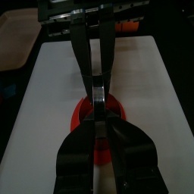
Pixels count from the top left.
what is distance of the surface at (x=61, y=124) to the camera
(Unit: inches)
7 inches
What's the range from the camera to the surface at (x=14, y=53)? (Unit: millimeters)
241 millimeters
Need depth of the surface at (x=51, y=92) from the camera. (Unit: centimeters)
19 centimeters
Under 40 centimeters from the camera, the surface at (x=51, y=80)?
yes
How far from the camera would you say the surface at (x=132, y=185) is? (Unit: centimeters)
7 centimeters
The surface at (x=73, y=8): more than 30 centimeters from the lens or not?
no
